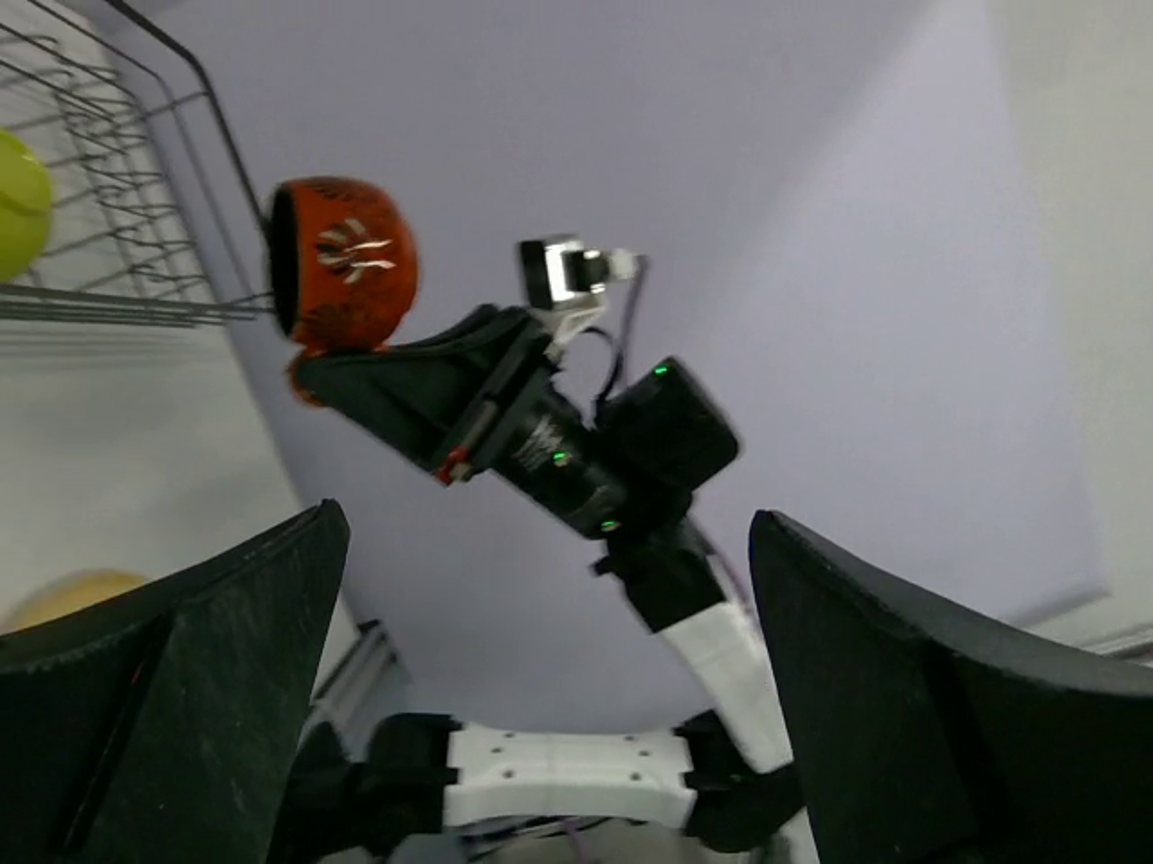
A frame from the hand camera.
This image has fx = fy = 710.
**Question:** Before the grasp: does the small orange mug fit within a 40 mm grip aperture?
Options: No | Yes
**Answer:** No

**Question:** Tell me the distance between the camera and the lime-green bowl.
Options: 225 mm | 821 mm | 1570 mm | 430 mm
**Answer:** 430 mm

